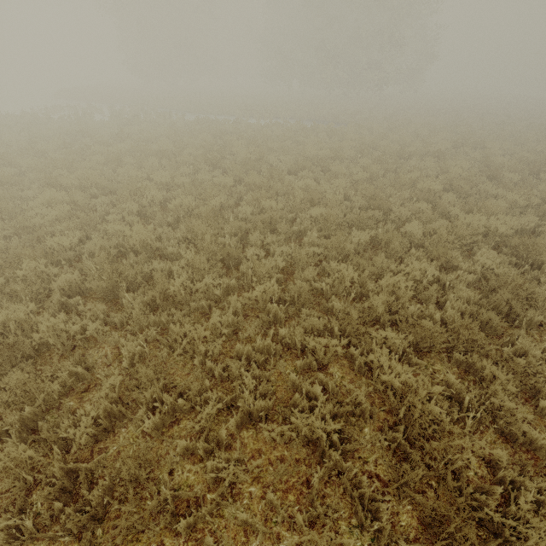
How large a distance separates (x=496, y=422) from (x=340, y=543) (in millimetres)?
2285

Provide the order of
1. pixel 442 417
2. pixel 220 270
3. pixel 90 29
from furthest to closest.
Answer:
pixel 90 29 → pixel 220 270 → pixel 442 417

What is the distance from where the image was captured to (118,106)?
90.7 feet

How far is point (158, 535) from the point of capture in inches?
99.0

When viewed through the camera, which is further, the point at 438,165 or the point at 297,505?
the point at 438,165

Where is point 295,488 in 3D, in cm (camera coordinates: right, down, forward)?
(23, 222, 282)

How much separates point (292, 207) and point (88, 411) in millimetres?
6265

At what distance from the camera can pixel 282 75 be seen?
31.3 metres

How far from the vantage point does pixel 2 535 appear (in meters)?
2.33

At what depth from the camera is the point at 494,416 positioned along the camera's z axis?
3.35 meters

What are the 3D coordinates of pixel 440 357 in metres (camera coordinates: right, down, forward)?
(2.50, 1.25, 4.07)

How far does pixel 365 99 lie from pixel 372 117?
1140 centimetres

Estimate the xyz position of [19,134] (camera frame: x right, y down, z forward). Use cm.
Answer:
(-1302, -711, 1400)

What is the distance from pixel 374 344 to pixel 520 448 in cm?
194

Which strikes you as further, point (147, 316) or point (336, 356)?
point (147, 316)

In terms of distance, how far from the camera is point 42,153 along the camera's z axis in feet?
37.9

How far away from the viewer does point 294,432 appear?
3.09 m

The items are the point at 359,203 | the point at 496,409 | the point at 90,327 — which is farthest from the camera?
the point at 359,203

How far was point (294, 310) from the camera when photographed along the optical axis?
4.86 metres

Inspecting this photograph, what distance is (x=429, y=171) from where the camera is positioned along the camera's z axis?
10500 mm

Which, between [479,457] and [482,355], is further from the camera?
[482,355]
